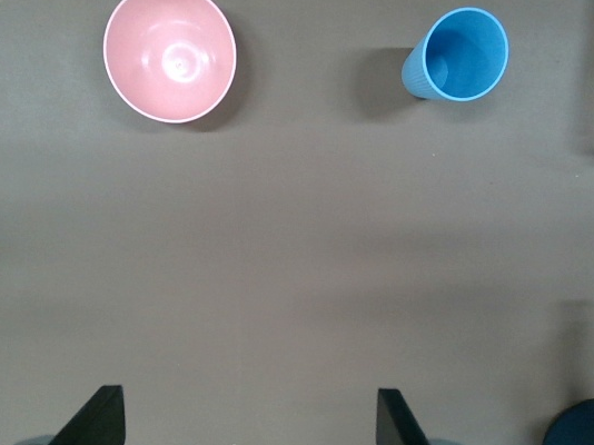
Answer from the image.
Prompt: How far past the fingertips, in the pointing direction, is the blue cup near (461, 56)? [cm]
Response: 32.6 cm.

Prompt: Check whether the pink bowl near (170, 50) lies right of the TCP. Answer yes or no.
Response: No.

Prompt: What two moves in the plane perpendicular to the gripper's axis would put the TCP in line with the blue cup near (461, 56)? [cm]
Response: 20.7 cm to the right, 22.4 cm up.

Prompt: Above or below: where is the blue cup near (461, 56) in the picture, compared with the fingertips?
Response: Above.

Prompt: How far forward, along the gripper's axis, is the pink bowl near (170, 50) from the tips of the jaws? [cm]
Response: 33.6 cm.

